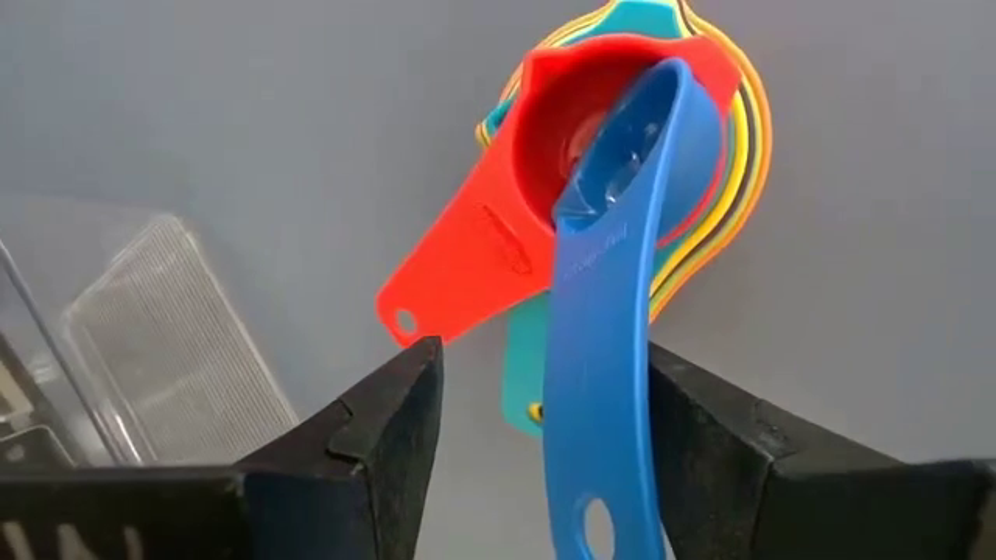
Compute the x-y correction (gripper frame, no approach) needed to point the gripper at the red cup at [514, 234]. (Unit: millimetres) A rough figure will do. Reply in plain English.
Centering the claw on the red cup at [514, 234] means moving it 6 mm left and 15 mm up.
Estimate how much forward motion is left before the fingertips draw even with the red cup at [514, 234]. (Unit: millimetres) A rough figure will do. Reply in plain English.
Along the tool axis, the red cup at [514, 234] sits beyond the tool tip by 55 mm.
